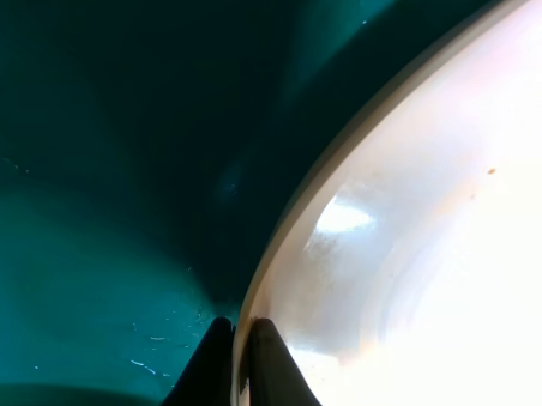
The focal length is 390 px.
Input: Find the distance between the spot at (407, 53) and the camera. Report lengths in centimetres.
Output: 7.5
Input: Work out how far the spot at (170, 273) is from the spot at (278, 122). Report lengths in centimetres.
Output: 4.5
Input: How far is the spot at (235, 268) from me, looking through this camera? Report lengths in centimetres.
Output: 9.4
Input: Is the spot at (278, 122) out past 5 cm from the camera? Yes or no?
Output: Yes
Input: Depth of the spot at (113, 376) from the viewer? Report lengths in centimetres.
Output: 11.3
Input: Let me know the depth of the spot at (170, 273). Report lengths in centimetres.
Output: 9.3
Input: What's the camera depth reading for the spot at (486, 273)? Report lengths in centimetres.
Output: 10.9
